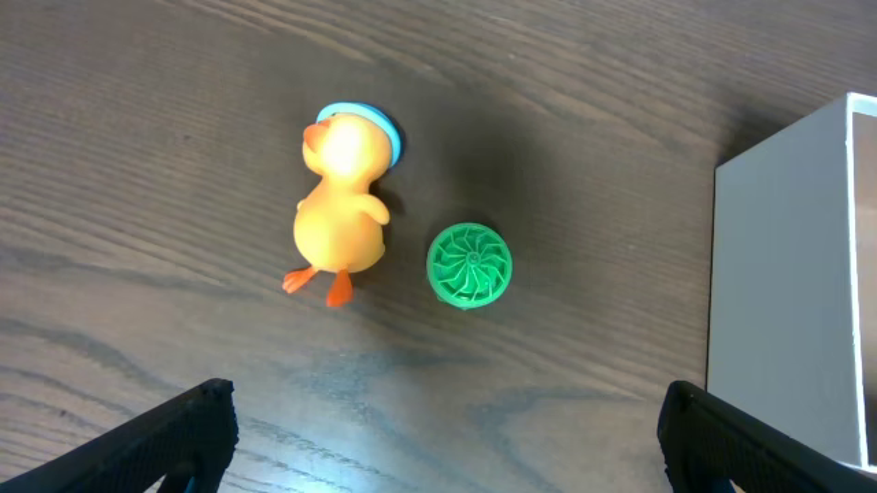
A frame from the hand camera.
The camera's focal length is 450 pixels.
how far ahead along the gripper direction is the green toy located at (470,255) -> 16.5 centimeters more.
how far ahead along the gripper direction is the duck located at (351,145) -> 18.4 centimeters more.
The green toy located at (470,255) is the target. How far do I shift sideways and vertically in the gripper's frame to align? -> It's 1.8 centimeters right and 4.9 centimeters down.
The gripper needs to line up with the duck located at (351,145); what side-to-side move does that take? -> I'd say 5.1 centimeters left.
